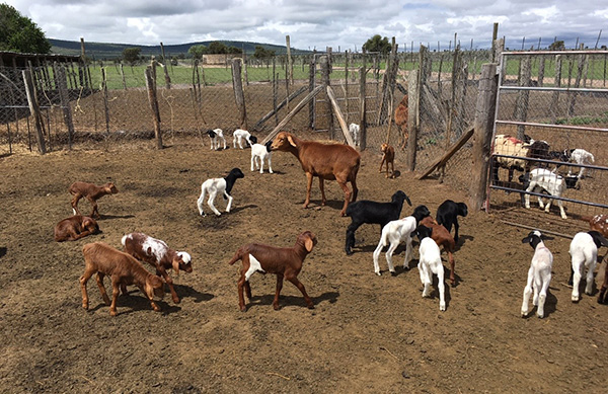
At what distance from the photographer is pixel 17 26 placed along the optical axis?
41.0 metres

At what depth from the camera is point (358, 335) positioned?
15.7ft

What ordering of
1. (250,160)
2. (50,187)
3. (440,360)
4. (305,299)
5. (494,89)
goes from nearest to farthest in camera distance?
(440,360), (305,299), (494,89), (50,187), (250,160)

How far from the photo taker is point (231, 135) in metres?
16.9

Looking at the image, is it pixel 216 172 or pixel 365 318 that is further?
pixel 216 172

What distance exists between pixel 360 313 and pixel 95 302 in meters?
3.53

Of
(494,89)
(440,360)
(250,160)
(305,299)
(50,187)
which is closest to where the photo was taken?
(440,360)

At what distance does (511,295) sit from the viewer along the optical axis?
566 cm

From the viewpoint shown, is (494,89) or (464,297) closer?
(464,297)

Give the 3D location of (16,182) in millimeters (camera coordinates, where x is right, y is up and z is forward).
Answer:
(-7651, 378, 11023)

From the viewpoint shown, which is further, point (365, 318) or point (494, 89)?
point (494, 89)

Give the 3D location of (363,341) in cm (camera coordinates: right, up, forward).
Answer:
(67, -164, 468)

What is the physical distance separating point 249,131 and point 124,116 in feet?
21.1

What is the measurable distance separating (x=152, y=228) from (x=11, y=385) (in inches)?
160

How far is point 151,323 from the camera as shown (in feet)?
16.7

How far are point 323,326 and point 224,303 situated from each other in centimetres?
141

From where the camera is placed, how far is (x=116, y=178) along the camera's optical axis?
11.4m

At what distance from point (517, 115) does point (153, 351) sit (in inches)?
669

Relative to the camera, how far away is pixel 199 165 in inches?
504

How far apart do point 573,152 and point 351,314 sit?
8511 mm

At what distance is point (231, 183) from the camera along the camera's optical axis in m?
8.80

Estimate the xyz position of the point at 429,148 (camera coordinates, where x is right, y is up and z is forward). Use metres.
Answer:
(4.49, 1.75, 14.86)

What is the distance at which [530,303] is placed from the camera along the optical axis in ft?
17.9
